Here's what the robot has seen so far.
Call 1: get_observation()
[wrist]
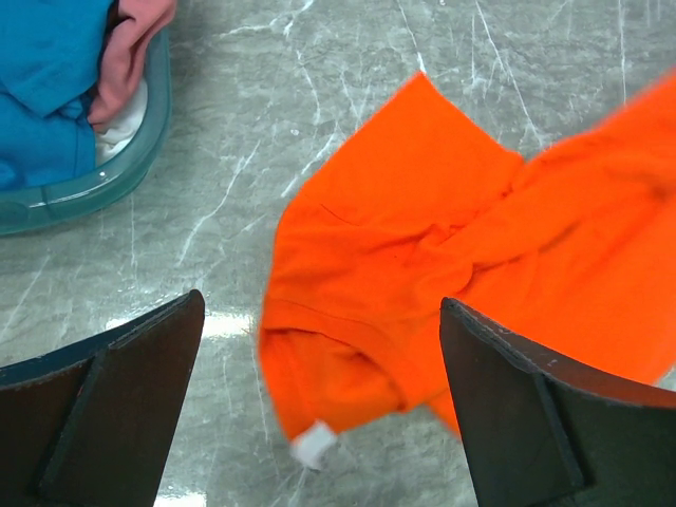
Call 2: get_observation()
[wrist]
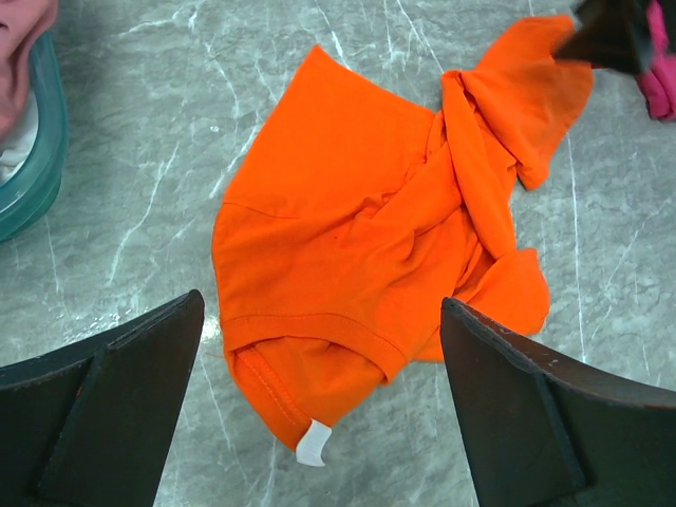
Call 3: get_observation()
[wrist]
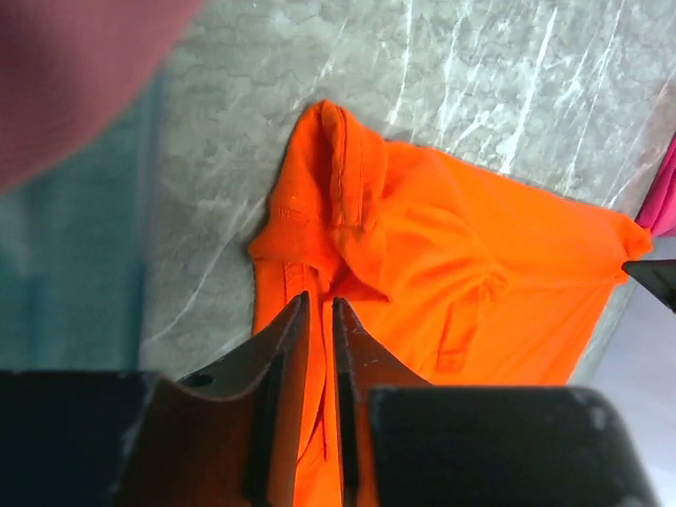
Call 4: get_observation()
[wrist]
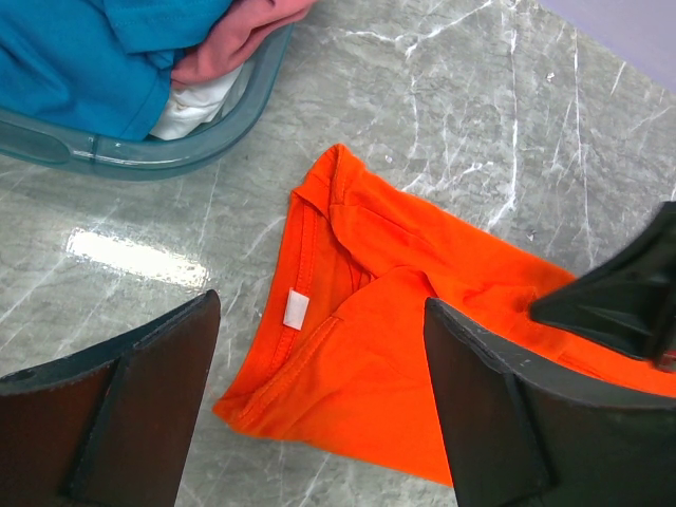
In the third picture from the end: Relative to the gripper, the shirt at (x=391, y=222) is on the right.
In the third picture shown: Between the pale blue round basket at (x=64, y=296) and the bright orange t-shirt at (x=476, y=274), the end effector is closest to the pale blue round basket.
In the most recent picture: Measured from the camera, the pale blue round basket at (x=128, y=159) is 21.1cm away.
